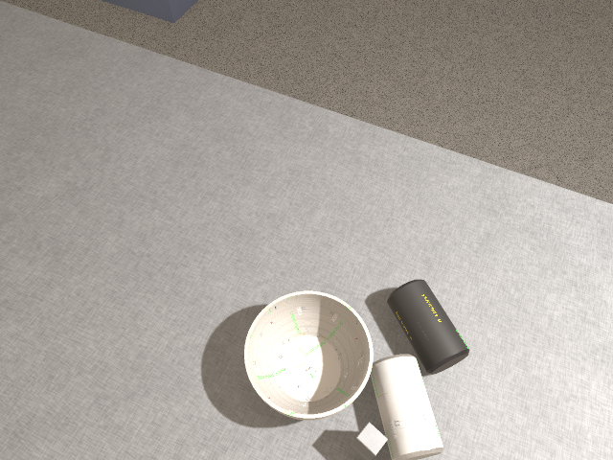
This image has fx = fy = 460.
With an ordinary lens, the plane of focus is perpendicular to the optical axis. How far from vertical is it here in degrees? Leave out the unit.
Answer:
58
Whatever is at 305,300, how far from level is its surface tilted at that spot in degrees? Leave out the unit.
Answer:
82
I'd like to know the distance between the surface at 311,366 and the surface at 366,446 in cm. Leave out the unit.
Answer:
14.7
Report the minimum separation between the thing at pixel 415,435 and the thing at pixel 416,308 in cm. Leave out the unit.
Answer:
0.8
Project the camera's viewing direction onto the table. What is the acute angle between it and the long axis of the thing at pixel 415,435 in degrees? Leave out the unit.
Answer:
11
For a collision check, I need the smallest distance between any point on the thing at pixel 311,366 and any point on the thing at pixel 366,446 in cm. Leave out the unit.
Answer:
2.9
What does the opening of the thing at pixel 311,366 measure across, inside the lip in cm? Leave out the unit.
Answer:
15.7
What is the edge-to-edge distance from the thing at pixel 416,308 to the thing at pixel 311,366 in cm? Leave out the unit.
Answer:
6.6
